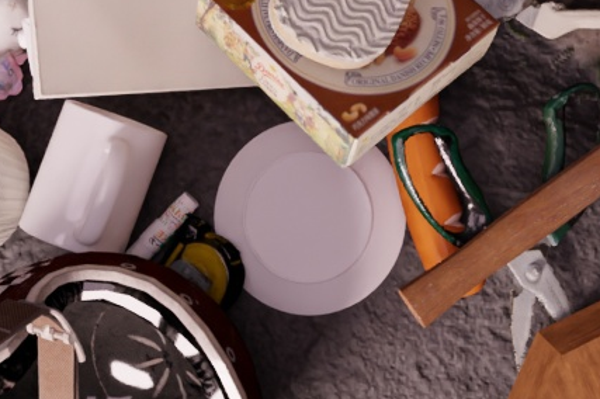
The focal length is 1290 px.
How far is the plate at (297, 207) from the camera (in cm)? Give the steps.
Edges: (213, 219), (406, 219)
Physical size ≈ 13.4 cm
Size in pixels = 406 - 213 = 193 px
Depth = focal length * physical size / size in pixels = 1290 * 13.4 / 193 = 89.6 cm
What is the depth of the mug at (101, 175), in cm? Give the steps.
Edges: (116, 114), (67, 250)
Physical size ≈ 9.7 cm
Size in pixels = sqrt((116 - 67)^2 + (250 - 114)^2) = 145 px
Depth = focal length * physical size / size in pixels = 1290 * 9.7 / 145 = 86.3 cm
